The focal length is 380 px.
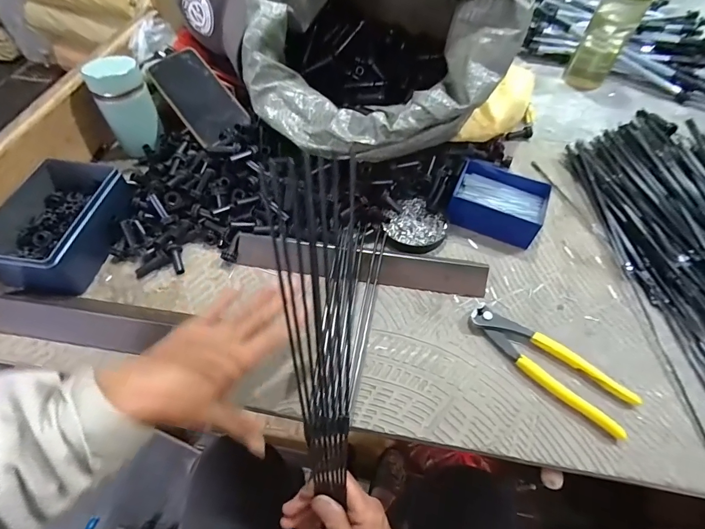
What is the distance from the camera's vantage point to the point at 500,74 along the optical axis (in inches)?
16.04

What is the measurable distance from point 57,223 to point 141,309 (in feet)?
0.565

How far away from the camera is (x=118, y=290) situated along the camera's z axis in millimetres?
425

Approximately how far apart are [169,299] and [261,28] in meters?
0.332

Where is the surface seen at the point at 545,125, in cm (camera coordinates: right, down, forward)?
(32.6, -23.4, 64.1)

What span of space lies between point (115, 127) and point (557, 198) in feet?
2.035

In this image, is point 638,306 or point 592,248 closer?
point 638,306

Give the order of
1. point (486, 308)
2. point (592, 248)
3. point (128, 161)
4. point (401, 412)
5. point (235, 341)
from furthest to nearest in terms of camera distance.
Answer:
point (128, 161) → point (592, 248) → point (486, 308) → point (401, 412) → point (235, 341)

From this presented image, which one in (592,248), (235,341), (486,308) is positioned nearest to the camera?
(235,341)

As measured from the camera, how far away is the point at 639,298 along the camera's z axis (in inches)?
16.98

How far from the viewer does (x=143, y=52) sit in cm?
55.9

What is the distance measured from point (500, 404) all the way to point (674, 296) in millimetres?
253

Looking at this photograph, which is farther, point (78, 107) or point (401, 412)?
point (78, 107)

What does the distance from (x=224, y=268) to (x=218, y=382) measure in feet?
0.585

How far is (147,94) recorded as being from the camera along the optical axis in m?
0.513

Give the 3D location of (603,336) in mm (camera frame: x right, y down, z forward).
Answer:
(267, 77, 403)

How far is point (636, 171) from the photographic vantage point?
523 mm

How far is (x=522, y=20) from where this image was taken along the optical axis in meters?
0.385

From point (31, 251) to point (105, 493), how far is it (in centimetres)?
92.5

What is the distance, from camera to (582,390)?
36.9 cm

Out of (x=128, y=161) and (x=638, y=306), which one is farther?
(x=128, y=161)

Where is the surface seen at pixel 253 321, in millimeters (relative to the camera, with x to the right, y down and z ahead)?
(-87, 50, 331)

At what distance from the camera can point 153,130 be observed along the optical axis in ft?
1.778
